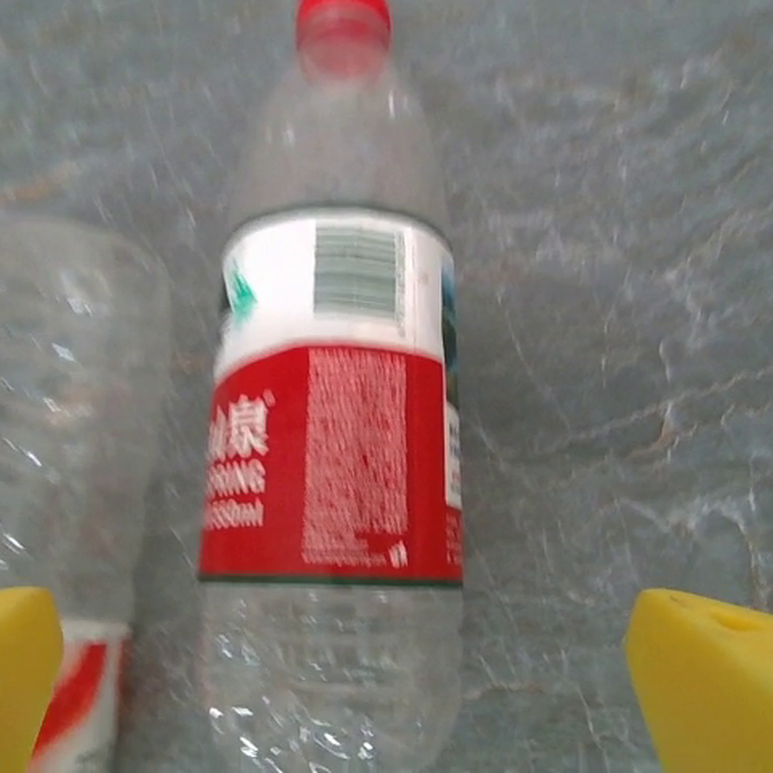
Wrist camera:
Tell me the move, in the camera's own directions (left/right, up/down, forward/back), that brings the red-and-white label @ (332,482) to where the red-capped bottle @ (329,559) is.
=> left: 1 millimeter, down: 15 millimeters and back: 5 millimeters
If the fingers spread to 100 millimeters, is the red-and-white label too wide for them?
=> no
